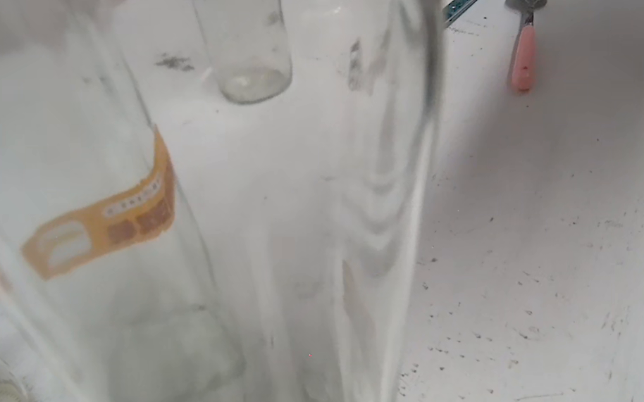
**Measured from the camera, is the point at <617, 357> farther than the point at <494, 29>? True or false?**
False.

**Is the gap between the camera and the point at <515, 35> smaller than 81 cm? True or false?**
True.

**the point at <458, 333> vs the point at <636, 43>, which is further away
Answer in a sentence.**
Checking the point at <458, 333> against the point at <636, 43>, the farther from the camera turns out to be the point at <636, 43>.

**Depth of the point at <606, 55> from the viewer? Tell me briefly.**
The depth of the point at <606, 55> is 39.1 cm.

**From where this photo was taken, how far away is the point at <579, 14>? Answer in a sentence.**
Measured from the camera, the point at <579, 14> is 44.4 cm away.

